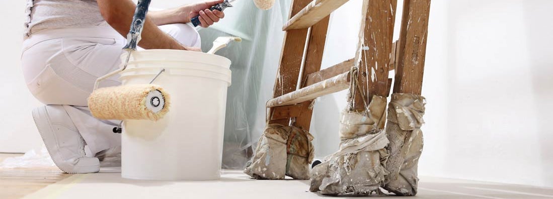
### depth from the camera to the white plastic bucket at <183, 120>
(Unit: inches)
It's roughly 73.5 inches from the lens.

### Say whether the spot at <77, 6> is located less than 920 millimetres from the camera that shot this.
nope

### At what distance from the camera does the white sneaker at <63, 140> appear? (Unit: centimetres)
Depth: 214.5 centimetres.

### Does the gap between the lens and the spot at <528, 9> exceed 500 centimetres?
nope

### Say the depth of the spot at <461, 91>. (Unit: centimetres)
Close to 207.5 centimetres.

